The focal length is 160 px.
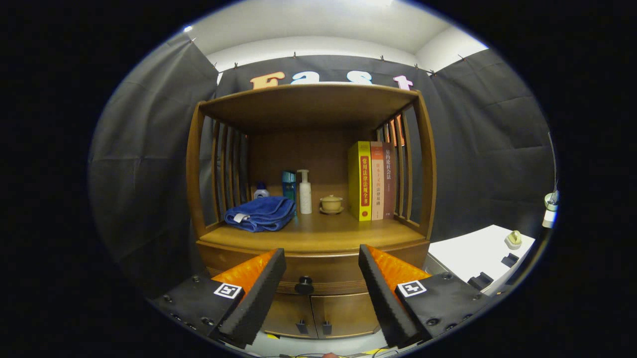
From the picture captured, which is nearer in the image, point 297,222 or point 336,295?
point 336,295

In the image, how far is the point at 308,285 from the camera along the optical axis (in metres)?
0.290

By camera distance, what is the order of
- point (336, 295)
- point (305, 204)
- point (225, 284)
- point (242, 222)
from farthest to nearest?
point (305, 204)
point (242, 222)
point (336, 295)
point (225, 284)

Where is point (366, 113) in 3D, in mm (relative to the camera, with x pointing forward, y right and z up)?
(499, 147, 285)

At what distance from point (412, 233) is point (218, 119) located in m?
0.726

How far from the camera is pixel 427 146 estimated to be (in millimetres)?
324

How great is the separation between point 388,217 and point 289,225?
13.06 inches

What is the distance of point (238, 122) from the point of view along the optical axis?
516mm

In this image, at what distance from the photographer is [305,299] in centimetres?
30.7

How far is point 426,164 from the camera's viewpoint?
330 millimetres

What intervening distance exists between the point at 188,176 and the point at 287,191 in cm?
41.2

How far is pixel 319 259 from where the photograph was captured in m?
0.306

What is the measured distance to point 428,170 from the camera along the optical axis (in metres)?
0.324

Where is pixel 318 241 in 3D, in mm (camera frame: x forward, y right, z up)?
(362, -11, -152)

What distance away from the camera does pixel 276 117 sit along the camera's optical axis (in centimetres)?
51.5

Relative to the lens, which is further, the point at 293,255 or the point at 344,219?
the point at 344,219

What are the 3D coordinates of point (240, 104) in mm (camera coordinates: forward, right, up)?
(368, -239, 268)

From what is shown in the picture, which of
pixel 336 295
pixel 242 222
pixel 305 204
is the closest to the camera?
pixel 336 295

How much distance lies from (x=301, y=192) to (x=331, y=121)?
349 millimetres

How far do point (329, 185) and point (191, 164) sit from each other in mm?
548

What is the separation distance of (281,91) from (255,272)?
42.3cm

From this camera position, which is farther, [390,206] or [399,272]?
[390,206]

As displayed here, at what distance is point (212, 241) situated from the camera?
31.4 centimetres
